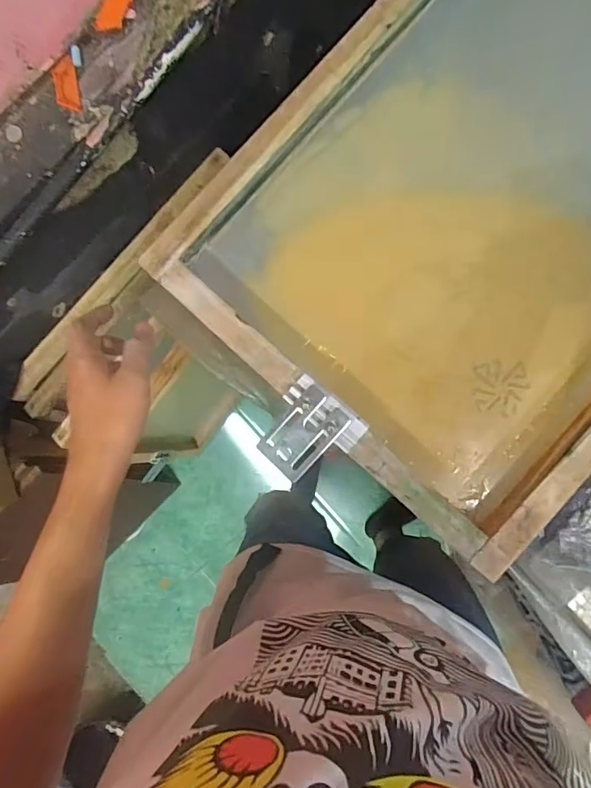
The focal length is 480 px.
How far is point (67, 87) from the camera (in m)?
0.674
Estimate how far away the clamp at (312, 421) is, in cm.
45.1
